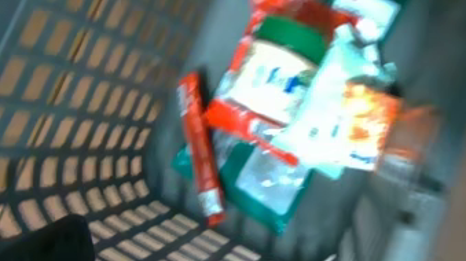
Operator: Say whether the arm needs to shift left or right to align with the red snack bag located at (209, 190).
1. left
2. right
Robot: 1
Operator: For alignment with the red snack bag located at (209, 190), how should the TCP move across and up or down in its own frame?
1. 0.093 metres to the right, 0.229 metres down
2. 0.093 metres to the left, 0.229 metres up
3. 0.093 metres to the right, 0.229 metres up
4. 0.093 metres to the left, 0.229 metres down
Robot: 4
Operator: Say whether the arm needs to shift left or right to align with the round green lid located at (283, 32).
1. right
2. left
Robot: 2
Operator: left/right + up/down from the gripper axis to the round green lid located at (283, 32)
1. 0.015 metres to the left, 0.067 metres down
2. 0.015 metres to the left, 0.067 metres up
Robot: 1
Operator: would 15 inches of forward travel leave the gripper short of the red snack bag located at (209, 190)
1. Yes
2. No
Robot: 2
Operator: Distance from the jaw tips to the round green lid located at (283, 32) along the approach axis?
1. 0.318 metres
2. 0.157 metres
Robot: 1
